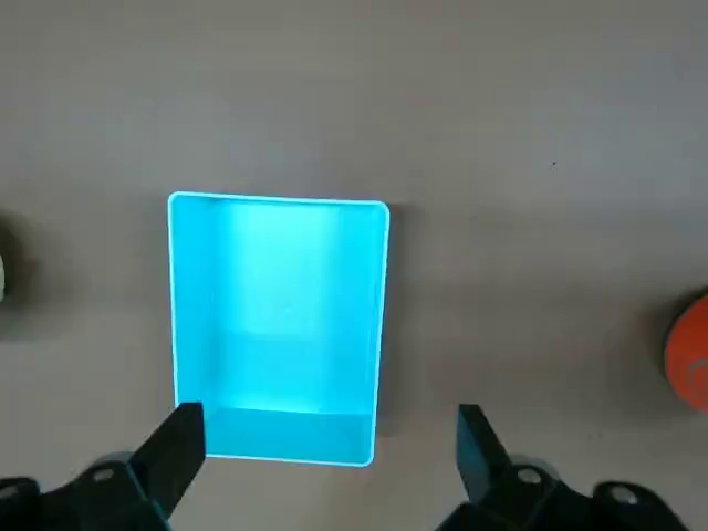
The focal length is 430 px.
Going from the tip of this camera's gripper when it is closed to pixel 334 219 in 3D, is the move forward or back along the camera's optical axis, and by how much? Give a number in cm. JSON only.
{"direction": "forward", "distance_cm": 40.9}

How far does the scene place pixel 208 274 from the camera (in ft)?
1.87

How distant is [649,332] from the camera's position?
0.58m

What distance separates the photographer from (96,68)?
535 millimetres

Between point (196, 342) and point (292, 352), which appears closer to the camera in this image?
point (196, 342)

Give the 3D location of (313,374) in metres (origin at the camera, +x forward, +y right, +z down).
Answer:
(0.608, -0.060, 0.145)

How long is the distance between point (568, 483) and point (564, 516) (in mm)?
661

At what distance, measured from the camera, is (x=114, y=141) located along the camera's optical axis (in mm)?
552

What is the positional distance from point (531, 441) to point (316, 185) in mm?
477

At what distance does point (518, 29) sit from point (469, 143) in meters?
0.14

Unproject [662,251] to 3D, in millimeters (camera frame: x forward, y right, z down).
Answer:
(563, 405, -26)

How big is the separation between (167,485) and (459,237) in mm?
500

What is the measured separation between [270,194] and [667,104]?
0.51m

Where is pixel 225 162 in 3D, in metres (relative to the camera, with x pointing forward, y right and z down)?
(0.554, -0.169, -0.142)

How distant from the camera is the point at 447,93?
1.742 ft

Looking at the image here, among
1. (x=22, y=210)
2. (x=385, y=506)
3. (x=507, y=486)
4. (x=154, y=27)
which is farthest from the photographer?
(x=385, y=506)

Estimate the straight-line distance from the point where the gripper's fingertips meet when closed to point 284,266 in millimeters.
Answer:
436

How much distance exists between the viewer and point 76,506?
88mm

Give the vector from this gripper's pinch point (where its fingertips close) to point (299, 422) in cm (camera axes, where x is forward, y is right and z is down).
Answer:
(44.2, -7.1, 15.9)

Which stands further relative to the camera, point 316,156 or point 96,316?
point 96,316

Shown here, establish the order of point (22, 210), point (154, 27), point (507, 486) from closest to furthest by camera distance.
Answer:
point (507, 486) → point (154, 27) → point (22, 210)

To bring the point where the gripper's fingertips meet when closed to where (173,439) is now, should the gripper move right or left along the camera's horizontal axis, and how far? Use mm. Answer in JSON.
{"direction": "left", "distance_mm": 42}

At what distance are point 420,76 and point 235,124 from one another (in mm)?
241

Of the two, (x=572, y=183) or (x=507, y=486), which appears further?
(x=572, y=183)

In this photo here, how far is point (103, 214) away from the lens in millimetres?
570

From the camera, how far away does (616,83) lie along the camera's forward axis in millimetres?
524

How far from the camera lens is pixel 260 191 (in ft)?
1.84
